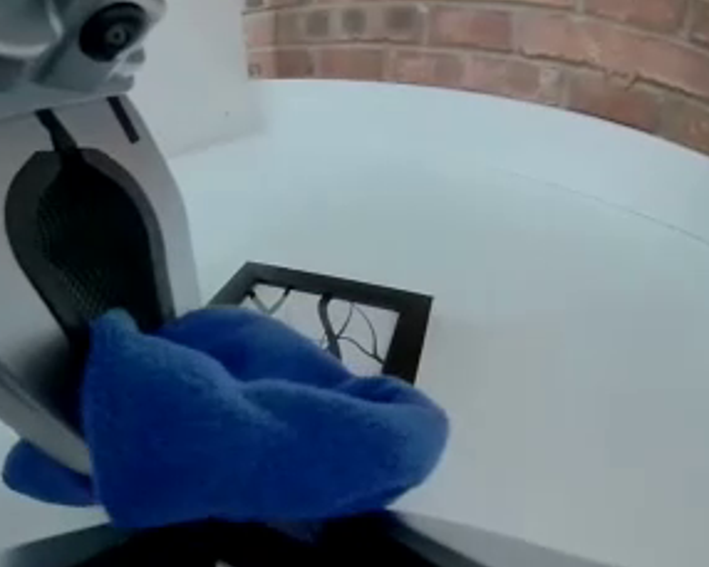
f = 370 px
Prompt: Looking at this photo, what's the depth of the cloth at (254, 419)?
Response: 2.6 inches

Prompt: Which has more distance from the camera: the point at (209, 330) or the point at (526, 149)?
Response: The point at (526, 149)

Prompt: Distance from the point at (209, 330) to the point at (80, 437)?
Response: 1.7 inches

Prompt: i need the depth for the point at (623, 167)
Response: 13.9 inches

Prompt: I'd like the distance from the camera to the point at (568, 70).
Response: 15.7 inches

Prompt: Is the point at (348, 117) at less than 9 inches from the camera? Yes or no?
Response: No

